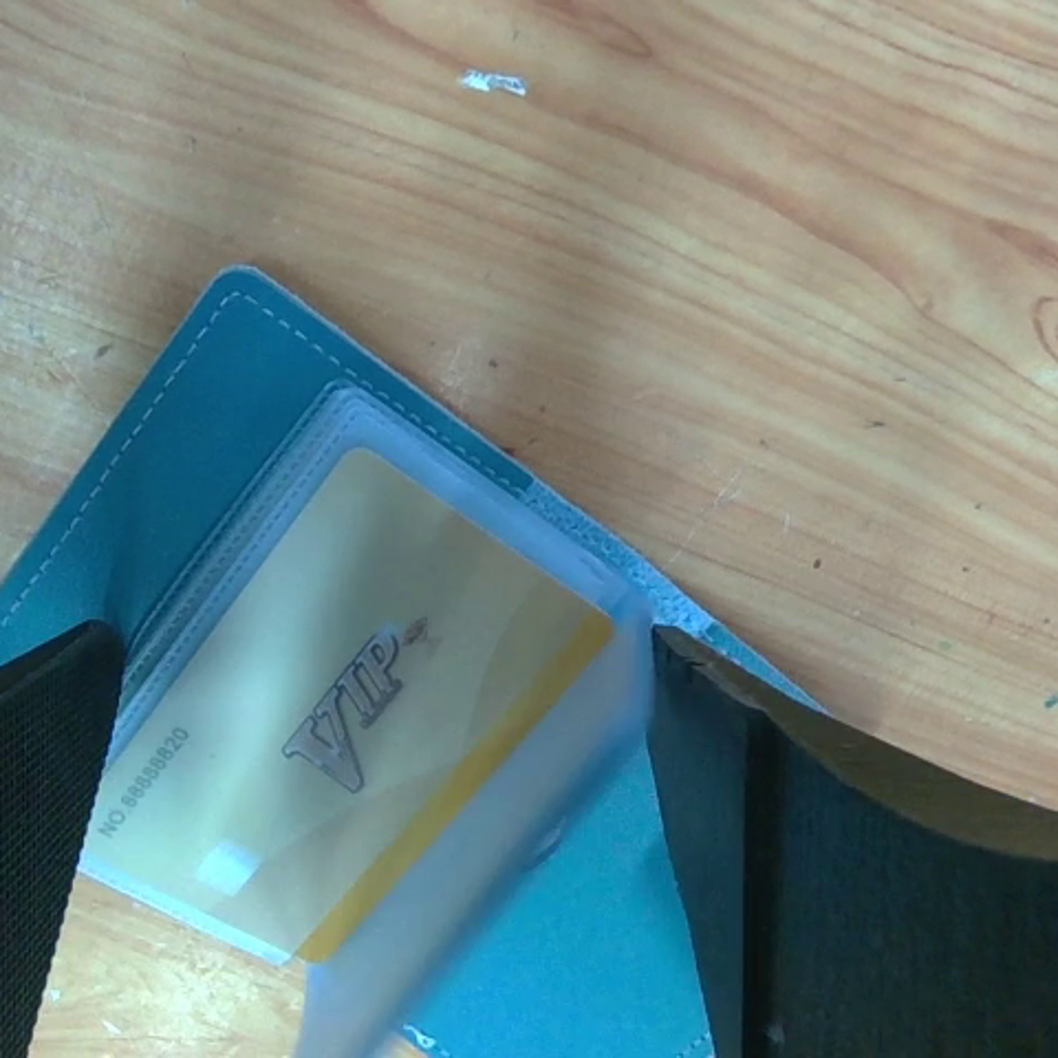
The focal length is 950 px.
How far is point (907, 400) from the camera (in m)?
0.161
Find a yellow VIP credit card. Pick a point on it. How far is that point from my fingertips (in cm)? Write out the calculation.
Where the fingertips would meet: pixel (380, 649), depth ≈ 14.9 cm
Yellow VIP credit card: pixel (397, 644), depth ≈ 15.1 cm
Forward = object depth - fingertip depth = 15.1 - 14.9 = 0.2 cm
Right of the fingertips ≈ 0.3 cm
Down from the fingertips ≈ 0.0 cm
Straight-line distance = sqrt(forward^2 + right^2 + down^2) = sqrt(0.2^2 + 0.3^2 + 0.0^2) = 0.4 cm
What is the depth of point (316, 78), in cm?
13.4
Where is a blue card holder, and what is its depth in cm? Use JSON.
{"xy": [567, 981], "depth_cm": 17.2}
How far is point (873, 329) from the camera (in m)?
0.156
